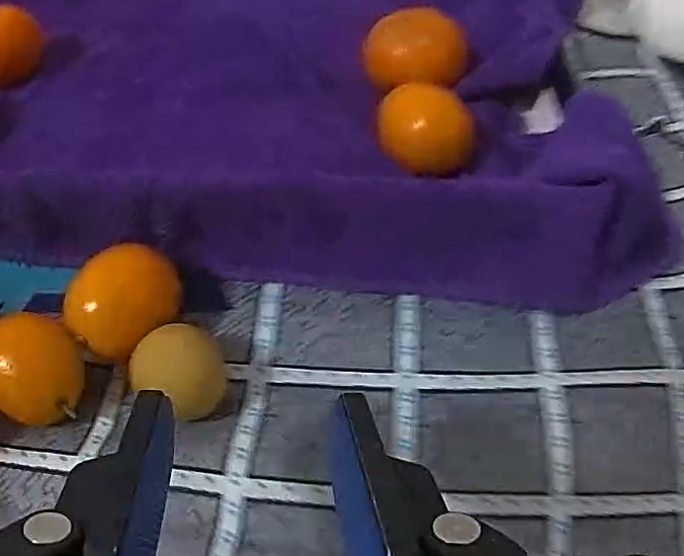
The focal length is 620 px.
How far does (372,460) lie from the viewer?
0.306 ft

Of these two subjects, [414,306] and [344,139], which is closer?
[414,306]

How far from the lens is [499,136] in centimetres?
22.9

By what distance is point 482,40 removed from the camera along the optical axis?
0.852 feet

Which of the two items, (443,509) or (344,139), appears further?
(344,139)

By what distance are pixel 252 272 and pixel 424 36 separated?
11.6cm

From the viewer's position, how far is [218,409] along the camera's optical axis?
0.559ft

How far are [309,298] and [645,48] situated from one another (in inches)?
8.75

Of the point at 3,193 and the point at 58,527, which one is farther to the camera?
the point at 3,193

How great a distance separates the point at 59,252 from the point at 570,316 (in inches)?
6.63

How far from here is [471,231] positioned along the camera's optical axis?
180 mm

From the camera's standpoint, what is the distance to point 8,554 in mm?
63

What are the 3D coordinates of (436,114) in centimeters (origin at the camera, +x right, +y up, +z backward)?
(3.3, 5.4, -20.5)

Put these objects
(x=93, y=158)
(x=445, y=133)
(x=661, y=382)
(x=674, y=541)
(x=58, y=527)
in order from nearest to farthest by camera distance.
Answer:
1. (x=58, y=527)
2. (x=674, y=541)
3. (x=661, y=382)
4. (x=445, y=133)
5. (x=93, y=158)

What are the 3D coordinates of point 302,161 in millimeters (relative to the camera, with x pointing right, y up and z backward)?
(-14, 42, -225)

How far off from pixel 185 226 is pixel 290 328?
0.045 meters

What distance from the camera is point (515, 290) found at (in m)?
0.189

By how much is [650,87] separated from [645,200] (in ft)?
0.362

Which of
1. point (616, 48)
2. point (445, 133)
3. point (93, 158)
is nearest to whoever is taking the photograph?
point (445, 133)

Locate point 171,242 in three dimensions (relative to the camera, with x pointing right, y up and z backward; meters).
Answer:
(-0.053, 0.011, -0.188)

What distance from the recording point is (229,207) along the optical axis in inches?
7.07

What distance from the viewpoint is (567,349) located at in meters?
0.182

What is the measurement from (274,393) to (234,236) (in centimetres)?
4.9
